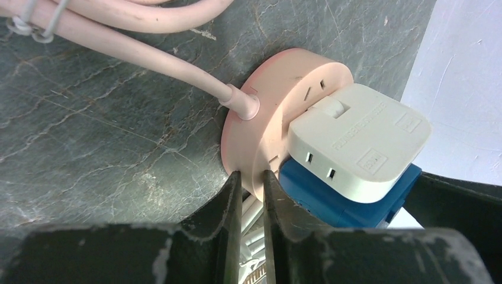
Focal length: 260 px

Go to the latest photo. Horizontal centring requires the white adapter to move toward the left.
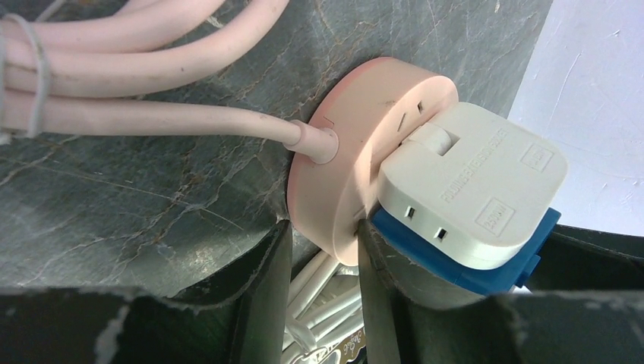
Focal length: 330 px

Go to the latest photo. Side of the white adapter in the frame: right.
